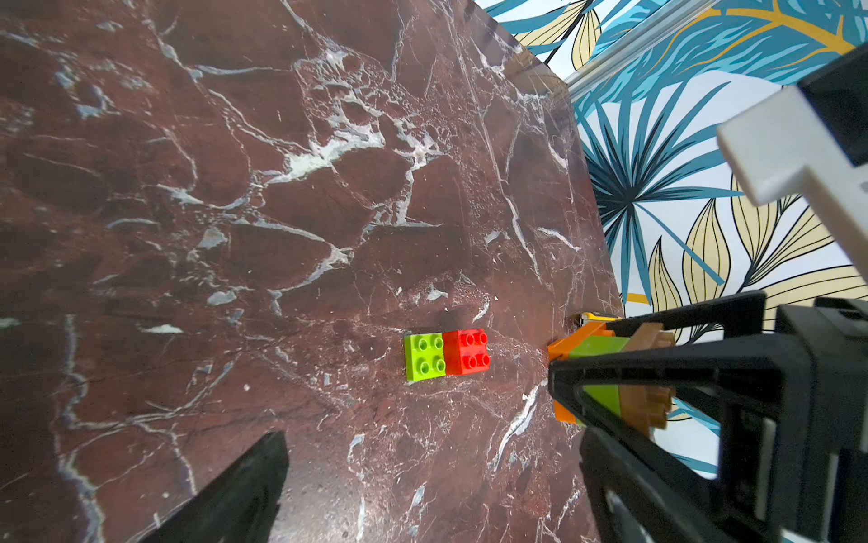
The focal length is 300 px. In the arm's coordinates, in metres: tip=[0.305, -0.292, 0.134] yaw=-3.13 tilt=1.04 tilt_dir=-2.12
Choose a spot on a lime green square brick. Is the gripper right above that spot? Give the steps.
Lime green square brick: at (423, 345)
Going straight down, the gripper lands at: (296, 417)
Error right in the image: about 0.085 m
Error up in the image: about 0.044 m
Image right, in the arm's axes = (cos(yaw), sin(yaw)) = (cos(-3.13), sin(-3.13)) = (-1.000, -0.012)
Image up, in the arm's axes = (-sin(yaw), cos(yaw)) = (0.012, -1.000)
Move = error right * image right + error up * image up = 0.085 * (-1.000, -0.012) + 0.044 * (0.012, -1.000) = (-0.084, -0.045) m
New position = tip + move = (0.305, -0.292) + (-0.084, -0.045) = (0.221, -0.337) m
Distance to move = sqrt((-0.084)^2 + (-0.045)^2) = 0.095 m
Lined up (within 0.02 m)? 0.095 >= 0.02, so no
